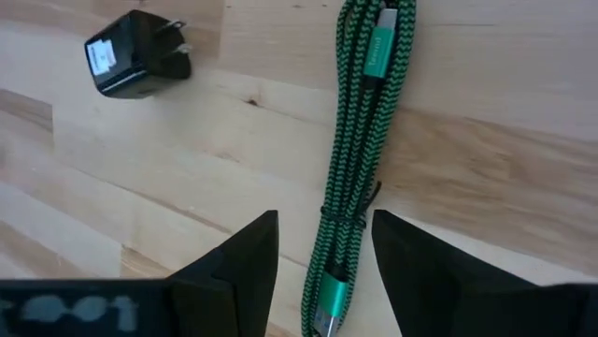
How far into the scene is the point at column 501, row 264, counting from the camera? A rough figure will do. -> 12 centimeters
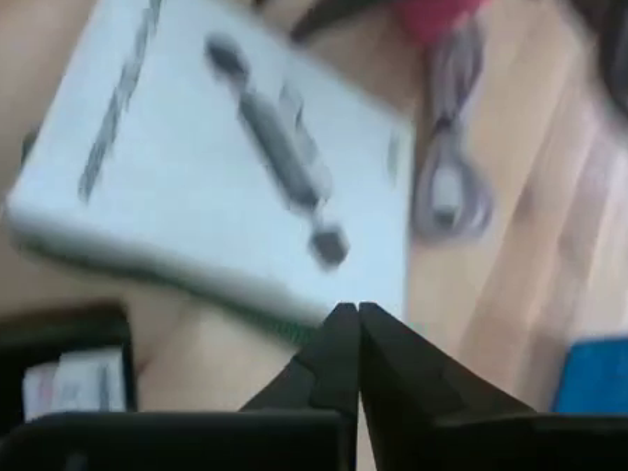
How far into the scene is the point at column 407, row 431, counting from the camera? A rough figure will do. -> 7 centimeters
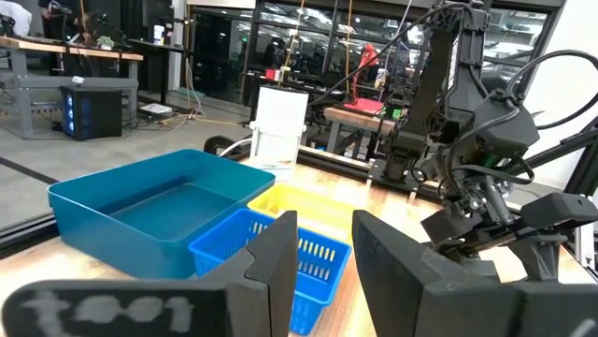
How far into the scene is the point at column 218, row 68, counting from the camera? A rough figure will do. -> 428 centimeters
